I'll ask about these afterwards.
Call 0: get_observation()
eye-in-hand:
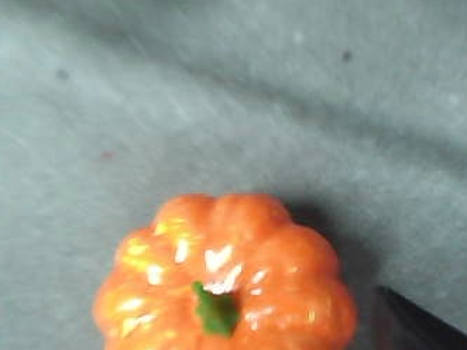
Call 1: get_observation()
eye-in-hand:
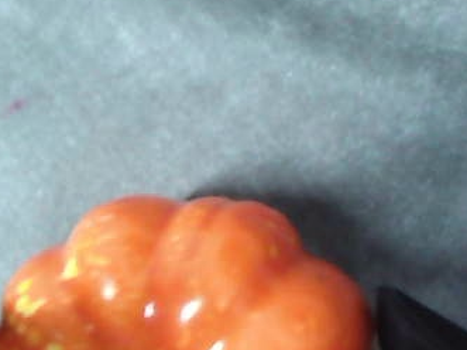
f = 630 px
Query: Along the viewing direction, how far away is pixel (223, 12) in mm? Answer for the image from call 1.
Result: 149
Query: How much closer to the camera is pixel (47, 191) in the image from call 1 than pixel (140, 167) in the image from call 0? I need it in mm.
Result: 95
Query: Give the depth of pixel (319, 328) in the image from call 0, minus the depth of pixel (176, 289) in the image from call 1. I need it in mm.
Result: 78
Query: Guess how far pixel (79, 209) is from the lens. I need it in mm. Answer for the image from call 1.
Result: 151
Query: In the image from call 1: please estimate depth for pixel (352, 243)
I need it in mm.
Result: 141
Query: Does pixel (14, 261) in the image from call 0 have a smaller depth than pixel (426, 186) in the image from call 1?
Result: no
